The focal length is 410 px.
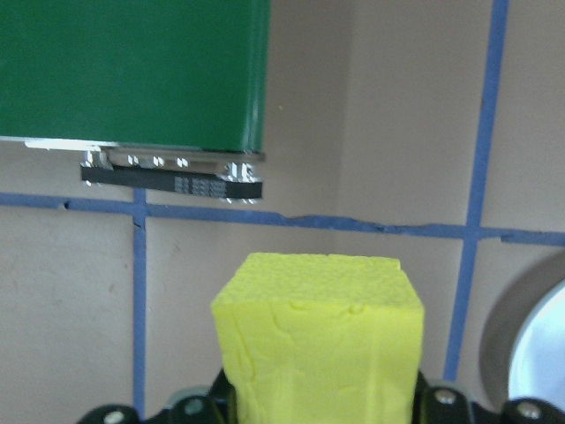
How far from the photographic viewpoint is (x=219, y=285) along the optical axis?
0.314 metres

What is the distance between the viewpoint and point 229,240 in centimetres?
30.6

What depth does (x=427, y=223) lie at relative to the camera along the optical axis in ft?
0.953

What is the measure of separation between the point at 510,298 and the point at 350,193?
5.48 inches

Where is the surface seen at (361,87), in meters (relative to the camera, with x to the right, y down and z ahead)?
(0.051, -0.085, 0.278)

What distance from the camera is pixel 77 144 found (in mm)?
231

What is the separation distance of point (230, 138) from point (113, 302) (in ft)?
0.604

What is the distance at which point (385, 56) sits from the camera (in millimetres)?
273

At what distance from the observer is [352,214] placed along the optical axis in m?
0.294

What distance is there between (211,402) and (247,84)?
162mm

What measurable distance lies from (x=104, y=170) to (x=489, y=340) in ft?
0.963

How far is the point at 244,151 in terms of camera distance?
0.746 feet

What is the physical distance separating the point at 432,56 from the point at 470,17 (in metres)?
0.033

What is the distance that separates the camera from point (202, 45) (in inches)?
8.55

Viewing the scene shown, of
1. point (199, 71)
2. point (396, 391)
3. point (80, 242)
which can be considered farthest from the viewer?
point (80, 242)

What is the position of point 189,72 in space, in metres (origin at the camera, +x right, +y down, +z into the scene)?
(-0.052, -0.075, 0.220)

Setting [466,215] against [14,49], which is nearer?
[14,49]

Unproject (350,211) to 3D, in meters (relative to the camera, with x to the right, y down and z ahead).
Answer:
(0.046, 0.000, 0.294)

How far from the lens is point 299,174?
292 millimetres

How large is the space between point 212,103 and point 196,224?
4.40 inches

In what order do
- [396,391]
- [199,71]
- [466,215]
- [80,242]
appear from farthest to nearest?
[80,242] → [466,215] → [199,71] → [396,391]

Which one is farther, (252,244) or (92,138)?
(252,244)
